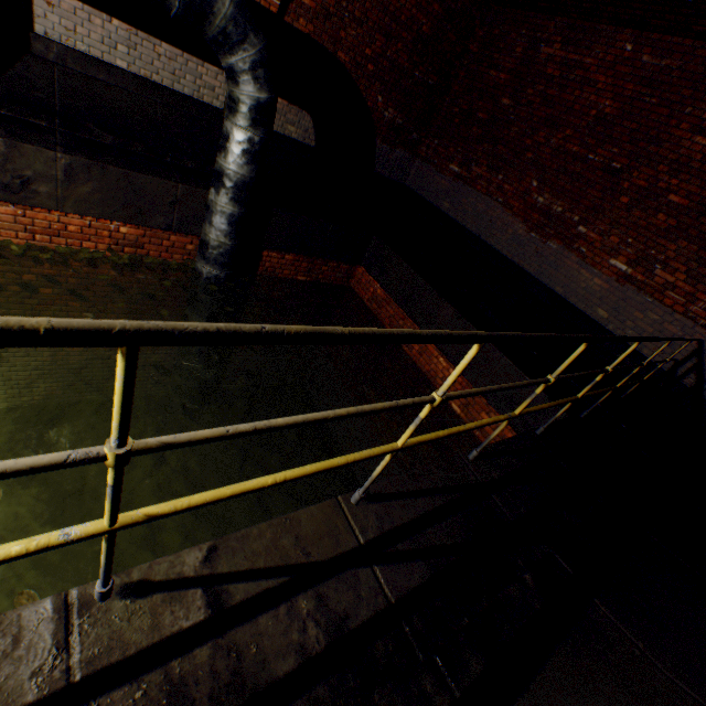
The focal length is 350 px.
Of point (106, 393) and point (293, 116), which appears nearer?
point (106, 393)

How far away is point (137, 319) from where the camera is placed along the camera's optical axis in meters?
5.82

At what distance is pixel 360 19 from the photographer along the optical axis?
21.0 ft

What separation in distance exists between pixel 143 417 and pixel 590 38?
10605 millimetres

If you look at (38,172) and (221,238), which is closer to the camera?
(38,172)

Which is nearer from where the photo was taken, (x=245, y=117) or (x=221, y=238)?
(x=245, y=117)

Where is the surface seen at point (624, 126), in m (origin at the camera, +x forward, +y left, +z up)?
(5.73, -4.42, 3.68)

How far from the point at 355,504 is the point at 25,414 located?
6.52 m

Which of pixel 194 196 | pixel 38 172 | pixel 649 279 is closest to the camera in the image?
pixel 38 172

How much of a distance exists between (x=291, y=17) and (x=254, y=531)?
7740mm

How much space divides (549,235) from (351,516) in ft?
22.0

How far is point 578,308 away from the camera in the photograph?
6.31 meters

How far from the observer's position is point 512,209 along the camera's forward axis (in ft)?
23.6

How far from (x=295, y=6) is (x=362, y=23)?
52.0 inches

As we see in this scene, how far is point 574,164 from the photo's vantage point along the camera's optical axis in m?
6.31

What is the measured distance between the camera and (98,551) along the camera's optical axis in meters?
5.54

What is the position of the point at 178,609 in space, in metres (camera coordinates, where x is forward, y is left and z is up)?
(1.41, 0.70, -1.03)

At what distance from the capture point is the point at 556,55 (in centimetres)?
650

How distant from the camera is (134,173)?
173 inches

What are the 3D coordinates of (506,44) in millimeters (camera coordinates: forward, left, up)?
(7207, -3142, 6295)

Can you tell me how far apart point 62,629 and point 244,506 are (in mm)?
6236

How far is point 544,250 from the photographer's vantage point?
6734 mm

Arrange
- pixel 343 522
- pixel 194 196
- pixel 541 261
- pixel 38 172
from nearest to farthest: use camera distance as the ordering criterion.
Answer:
1. pixel 343 522
2. pixel 38 172
3. pixel 194 196
4. pixel 541 261
